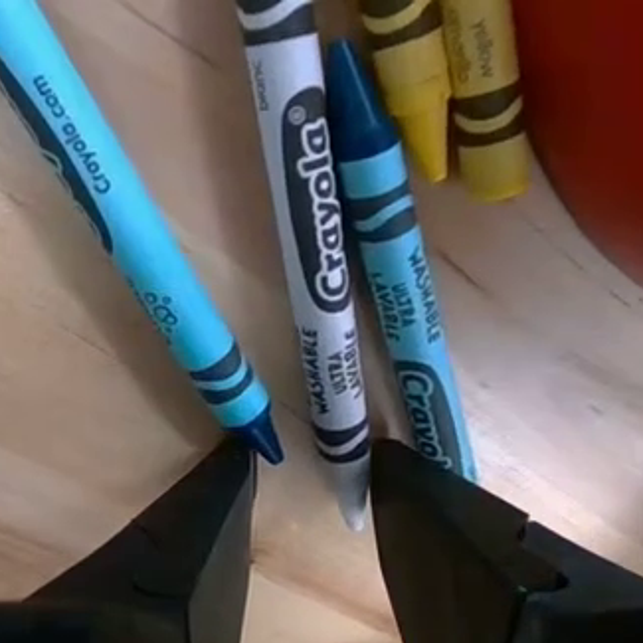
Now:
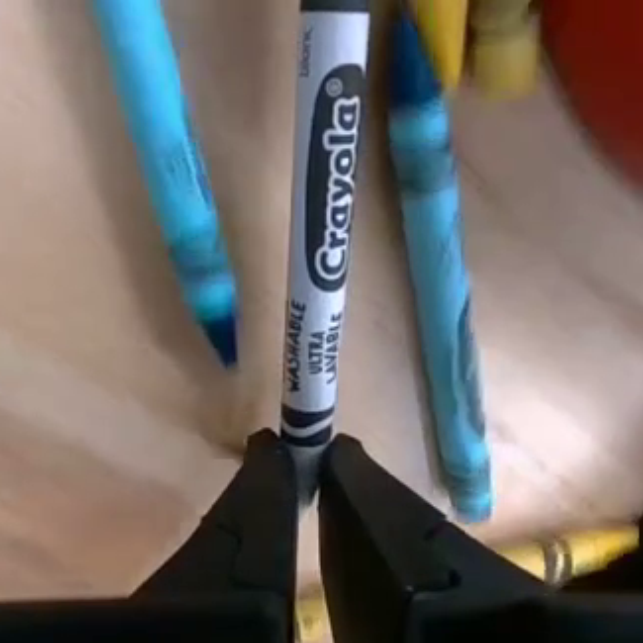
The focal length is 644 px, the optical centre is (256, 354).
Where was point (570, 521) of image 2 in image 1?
hidden
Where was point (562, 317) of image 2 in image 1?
[561, 404]
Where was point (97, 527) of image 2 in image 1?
hidden
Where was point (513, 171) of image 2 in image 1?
[504, 264]
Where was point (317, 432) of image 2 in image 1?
on the gripper
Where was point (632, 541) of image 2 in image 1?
out of view
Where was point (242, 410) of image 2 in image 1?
hidden
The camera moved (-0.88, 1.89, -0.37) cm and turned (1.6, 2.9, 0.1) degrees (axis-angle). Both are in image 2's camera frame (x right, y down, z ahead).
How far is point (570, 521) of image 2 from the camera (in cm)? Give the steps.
Same point in image 1: hidden, so can't triangulate
Depth ~ 14.4 cm
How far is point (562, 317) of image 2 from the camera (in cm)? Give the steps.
Same point in image 1: (561, 404)
Lens distortion: small
Without the rotation = (561, 404) rotated by (-1.6, -2.9, -0.1) degrees = (523, 420)
Shift in y = 420 - 317 = 103 px
Pixels from centre = 420 - 354 = 66 px
Depth = (focal length * move down - pixels from centre * move ahead) / shift = (644 * 1.89 - 66 * (-0.37)) / 103 = (1217.16 - (-24.42)) / 103 = 1241.58 / 103 = 12.1 cm
